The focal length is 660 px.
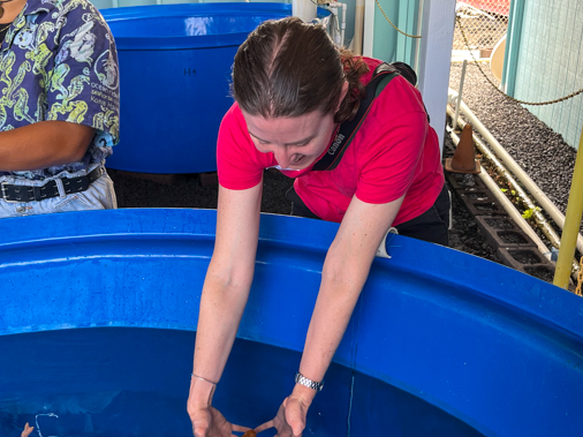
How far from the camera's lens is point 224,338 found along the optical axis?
4.16 feet

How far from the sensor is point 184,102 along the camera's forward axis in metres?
3.56

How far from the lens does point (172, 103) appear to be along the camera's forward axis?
3.56 meters

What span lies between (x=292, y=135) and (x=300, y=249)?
1.74ft

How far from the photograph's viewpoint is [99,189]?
1.62 metres

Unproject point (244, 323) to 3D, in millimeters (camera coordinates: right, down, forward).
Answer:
(-111, 252, 1571)

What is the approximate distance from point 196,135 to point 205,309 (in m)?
2.52

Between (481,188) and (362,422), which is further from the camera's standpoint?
(481,188)

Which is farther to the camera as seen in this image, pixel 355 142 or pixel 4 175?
pixel 4 175

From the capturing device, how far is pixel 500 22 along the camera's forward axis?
296 inches

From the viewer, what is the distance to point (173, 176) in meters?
3.88

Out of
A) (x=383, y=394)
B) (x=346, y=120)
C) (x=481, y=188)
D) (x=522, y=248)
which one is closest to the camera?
(x=346, y=120)

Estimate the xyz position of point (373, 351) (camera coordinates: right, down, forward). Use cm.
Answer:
(18, 30, 145)

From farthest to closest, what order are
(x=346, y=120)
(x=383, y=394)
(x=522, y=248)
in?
(x=522, y=248)
(x=383, y=394)
(x=346, y=120)

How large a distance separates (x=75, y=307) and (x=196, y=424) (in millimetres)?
536

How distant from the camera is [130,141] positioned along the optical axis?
3702mm

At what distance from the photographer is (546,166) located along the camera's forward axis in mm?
4438

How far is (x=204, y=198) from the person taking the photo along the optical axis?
365 centimetres

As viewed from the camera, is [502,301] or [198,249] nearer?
[502,301]

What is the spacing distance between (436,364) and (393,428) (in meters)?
0.16

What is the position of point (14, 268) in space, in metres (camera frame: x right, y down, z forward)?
(-0.66, 0.12, 1.57)

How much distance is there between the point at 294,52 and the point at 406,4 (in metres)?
4.94

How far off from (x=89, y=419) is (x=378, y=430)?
602 millimetres
